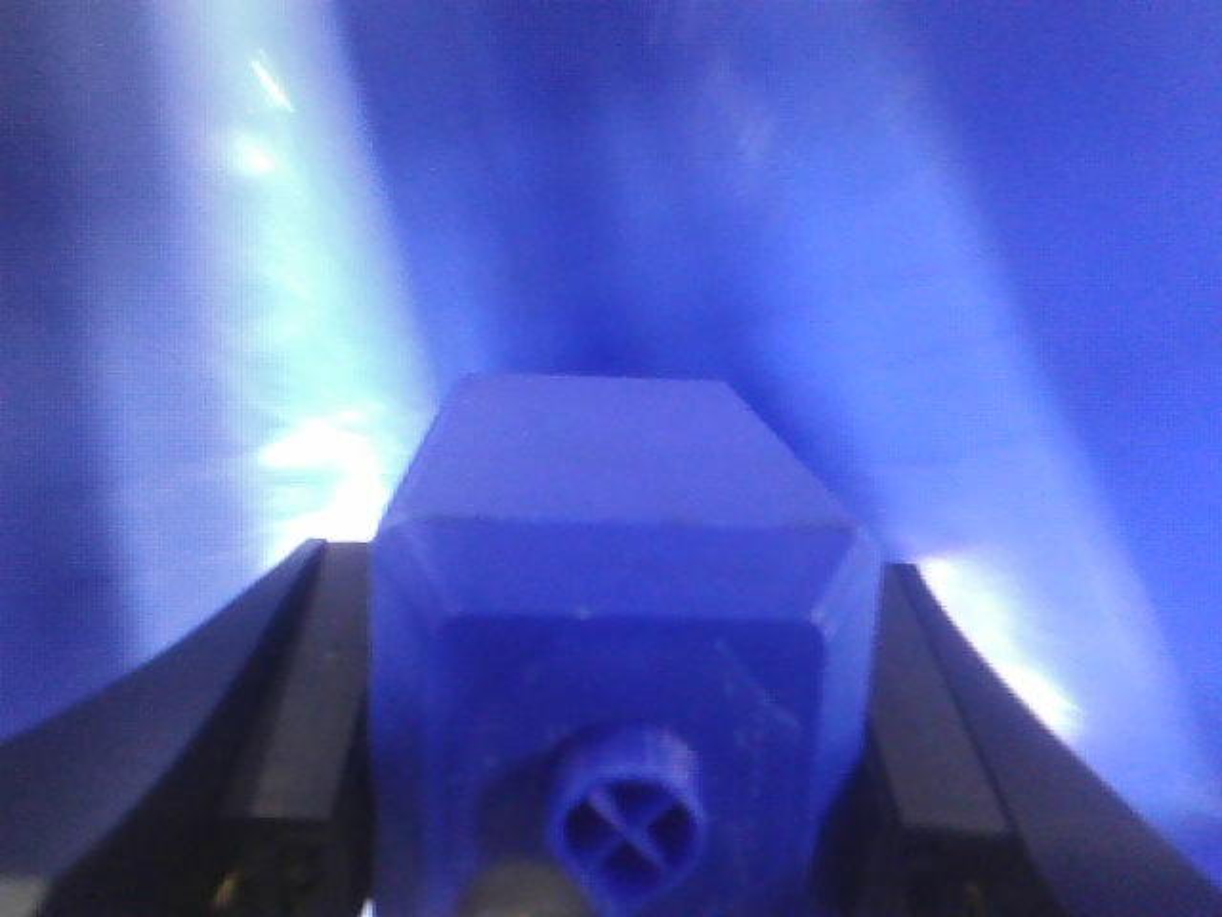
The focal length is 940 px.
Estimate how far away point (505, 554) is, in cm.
7.8
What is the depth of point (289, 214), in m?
0.28
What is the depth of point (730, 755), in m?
0.08
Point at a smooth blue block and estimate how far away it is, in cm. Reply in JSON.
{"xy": [625, 597], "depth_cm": 7.6}
